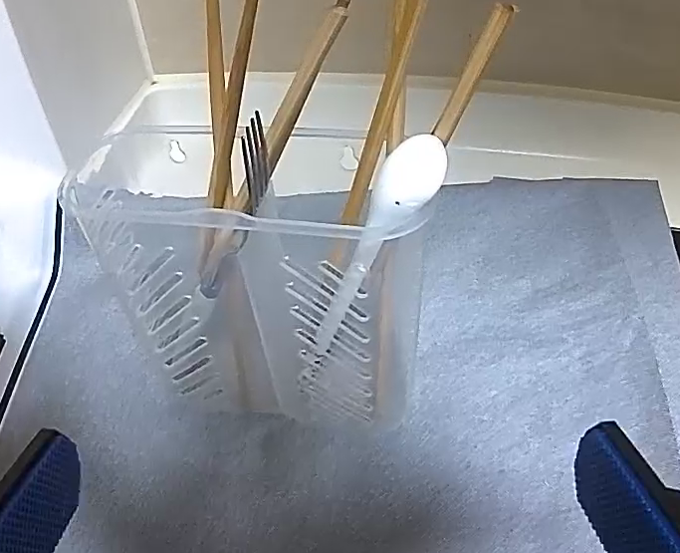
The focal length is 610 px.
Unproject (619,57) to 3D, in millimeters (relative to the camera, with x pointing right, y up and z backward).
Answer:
(213, 165, -408)

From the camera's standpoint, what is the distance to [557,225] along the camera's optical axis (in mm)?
386

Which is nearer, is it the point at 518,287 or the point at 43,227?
the point at 518,287

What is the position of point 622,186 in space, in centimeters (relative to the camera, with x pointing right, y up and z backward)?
(20.4, 6.4, -40.4)

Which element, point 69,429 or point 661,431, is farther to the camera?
point 69,429

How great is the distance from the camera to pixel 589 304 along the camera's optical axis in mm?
334

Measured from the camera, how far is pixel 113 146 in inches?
17.50

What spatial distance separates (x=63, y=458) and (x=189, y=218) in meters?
0.133

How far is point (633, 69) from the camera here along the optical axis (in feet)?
1.352

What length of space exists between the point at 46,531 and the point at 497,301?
1.009ft

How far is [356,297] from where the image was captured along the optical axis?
241 millimetres

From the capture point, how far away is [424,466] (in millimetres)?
303

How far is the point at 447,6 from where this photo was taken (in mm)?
410

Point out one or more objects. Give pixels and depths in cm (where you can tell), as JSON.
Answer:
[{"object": "clear slotted plastic utensil holder", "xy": [256, 312]}, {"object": "white spoon", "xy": [405, 175], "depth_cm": 20.4}, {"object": "metal fork", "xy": [256, 156], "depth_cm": 22.9}]

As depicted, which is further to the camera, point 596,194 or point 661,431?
point 596,194

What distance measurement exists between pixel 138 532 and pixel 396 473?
13.8cm

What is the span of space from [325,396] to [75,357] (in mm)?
174

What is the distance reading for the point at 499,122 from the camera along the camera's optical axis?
1.503 feet
